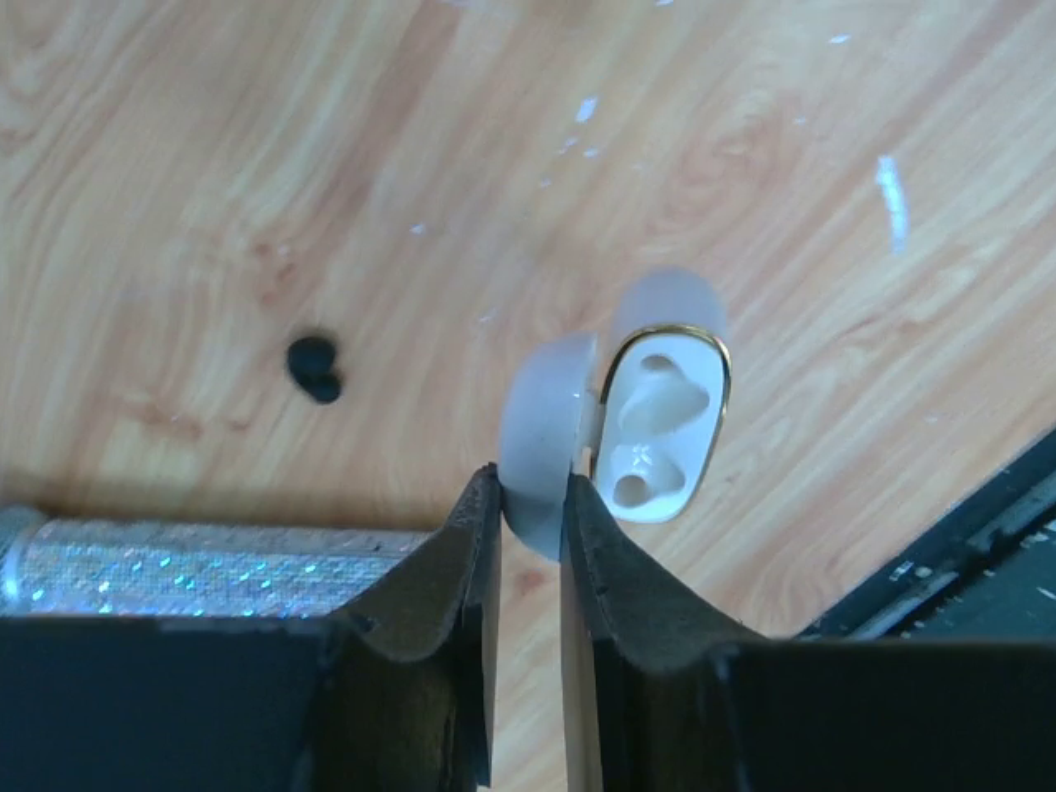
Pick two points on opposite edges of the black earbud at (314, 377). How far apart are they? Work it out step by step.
True span ≈ 2.6 cm
Edge pixels: (307, 336), (319, 403)
Apparent span = √((319 − 307)² + (403 − 336)²) = 68 px
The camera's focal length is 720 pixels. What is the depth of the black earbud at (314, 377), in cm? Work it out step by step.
Distance = focal length × true span / apparent span = 720 × 2.6 / 68 = 27.5 cm
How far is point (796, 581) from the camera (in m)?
0.311
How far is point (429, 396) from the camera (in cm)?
28.2
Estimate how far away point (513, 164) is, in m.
0.239
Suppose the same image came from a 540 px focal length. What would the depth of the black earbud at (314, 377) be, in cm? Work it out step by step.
Distance = focal length × true span / apparent span = 540 × 2.6 / 68 = 20.6 cm
